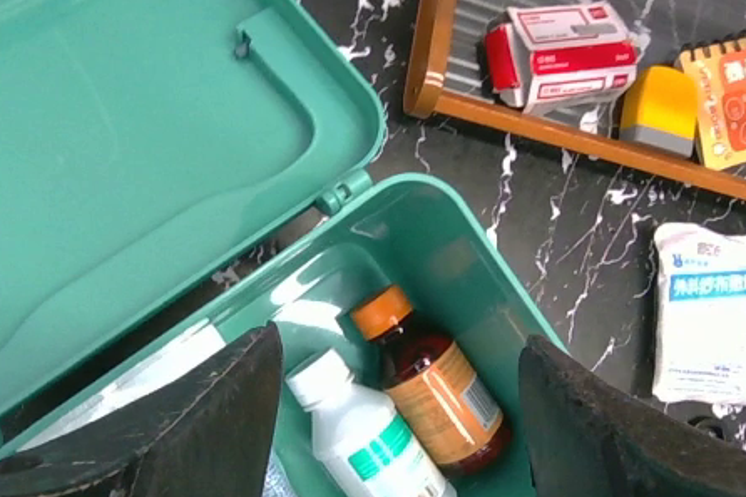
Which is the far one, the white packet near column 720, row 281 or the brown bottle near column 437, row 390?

white packet

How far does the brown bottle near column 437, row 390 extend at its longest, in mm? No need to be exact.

98

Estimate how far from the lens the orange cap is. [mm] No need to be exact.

322

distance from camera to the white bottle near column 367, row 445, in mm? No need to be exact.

303

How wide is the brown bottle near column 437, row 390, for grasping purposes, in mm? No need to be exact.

39

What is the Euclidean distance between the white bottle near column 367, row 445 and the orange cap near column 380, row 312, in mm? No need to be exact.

64

